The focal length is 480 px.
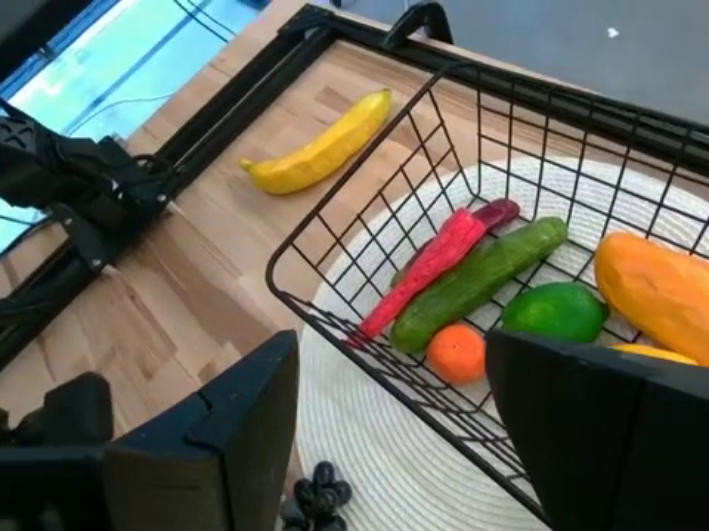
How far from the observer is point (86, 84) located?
110.82 inches

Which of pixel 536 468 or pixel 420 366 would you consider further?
pixel 420 366

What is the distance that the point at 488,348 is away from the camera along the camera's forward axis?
107 millimetres

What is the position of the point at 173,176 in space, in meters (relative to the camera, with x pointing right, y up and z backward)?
(-0.225, 0.111, -0.593)

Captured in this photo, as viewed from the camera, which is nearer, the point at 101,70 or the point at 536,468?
the point at 536,468

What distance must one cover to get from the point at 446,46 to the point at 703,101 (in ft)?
4.070

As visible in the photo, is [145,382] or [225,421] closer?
[225,421]

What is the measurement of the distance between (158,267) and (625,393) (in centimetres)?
54.6

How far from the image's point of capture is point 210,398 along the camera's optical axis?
0.071 meters

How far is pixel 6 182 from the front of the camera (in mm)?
461

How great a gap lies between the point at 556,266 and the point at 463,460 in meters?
0.168

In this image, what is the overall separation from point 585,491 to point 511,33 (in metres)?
2.014

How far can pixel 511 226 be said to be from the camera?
0.415 metres

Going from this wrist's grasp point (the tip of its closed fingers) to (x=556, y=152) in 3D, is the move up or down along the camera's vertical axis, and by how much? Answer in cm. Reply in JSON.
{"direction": "up", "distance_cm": 12.2}

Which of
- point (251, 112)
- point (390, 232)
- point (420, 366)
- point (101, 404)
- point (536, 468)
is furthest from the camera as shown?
point (251, 112)

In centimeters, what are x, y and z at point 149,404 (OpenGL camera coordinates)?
(-19.8, -13.5, -45.8)

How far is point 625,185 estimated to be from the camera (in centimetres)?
39.7

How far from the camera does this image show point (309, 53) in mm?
624

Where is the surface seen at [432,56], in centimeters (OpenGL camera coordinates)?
(8.7, 23.4, -53.7)

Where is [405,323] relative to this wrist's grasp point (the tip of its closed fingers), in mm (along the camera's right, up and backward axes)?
(29, -26, -258)

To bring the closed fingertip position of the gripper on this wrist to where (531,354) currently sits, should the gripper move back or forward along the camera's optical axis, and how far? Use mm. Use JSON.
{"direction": "back", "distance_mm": 22}

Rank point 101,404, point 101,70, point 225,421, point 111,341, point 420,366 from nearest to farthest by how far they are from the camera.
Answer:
point 225,421
point 101,404
point 420,366
point 111,341
point 101,70

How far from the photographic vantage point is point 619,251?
12.68 inches

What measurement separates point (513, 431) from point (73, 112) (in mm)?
3230

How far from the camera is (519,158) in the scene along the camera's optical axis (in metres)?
0.444

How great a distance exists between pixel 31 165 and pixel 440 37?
463 mm

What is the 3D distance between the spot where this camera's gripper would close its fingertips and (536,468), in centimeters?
3.7
